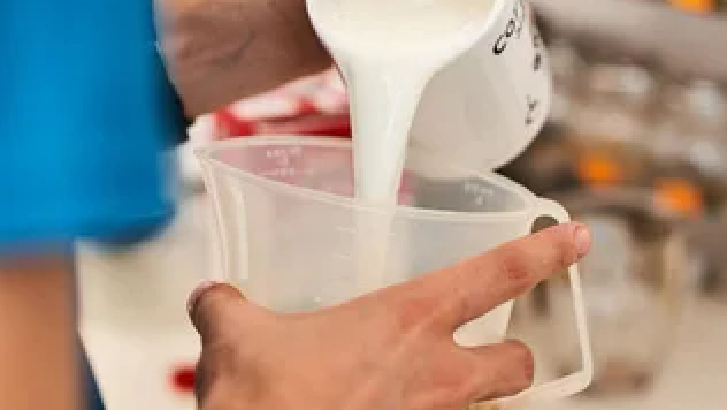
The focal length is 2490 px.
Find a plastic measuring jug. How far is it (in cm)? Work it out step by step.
Position in the image: (327, 233)
Endpoints: (203, 169), (585, 330)
Size in pixels = √((585 − 203)² + (330 − 169)²) = 415 px
Real size ≈ 16.5 cm
Depth = focal length × real size ÷ size in pixels = 2490 × 16.5 ÷ 415 = 99.0 cm
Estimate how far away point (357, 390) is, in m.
0.88
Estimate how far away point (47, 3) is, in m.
0.78
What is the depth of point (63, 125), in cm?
78.0
